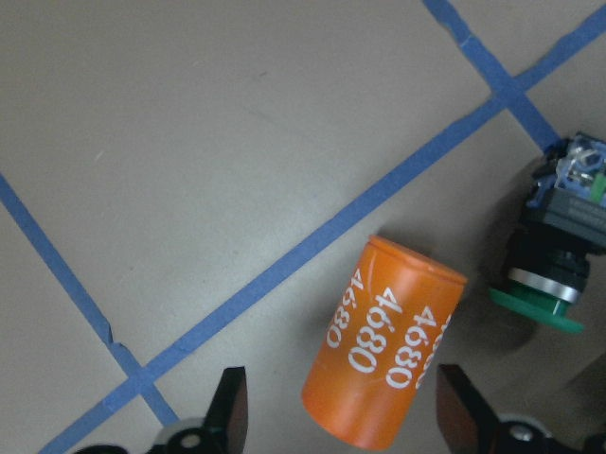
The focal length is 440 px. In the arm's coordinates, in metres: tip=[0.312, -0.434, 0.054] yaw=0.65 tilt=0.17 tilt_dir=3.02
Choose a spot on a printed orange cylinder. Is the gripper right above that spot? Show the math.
Printed orange cylinder: at (401, 298)
Where the gripper would land: (342, 368)
Offset right in the picture ≈ 0.024 m
Offset up in the picture ≈ 0.030 m
Picture right, in the arm's axes = (cos(yaw), sin(yaw)) = (cos(0.65), sin(0.65)) = (0.796, 0.605)
Picture up, in the arm's axes = (-sin(yaw), cos(yaw)) = (-0.605, 0.796)
Move = offset right · picture right + offset up · picture up = 0.024 · (0.796, 0.605) + 0.030 · (-0.605, 0.796) = (0.001, 0.038) m
Goal = tip + move = (0.312, -0.434) + (0.001, 0.038) = (0.313, -0.396) m
Distance to move = √(0.001² + 0.038²) = 0.038 m
Lined up (within 0.02 m)? 0.038 ≥ 0.02, so no
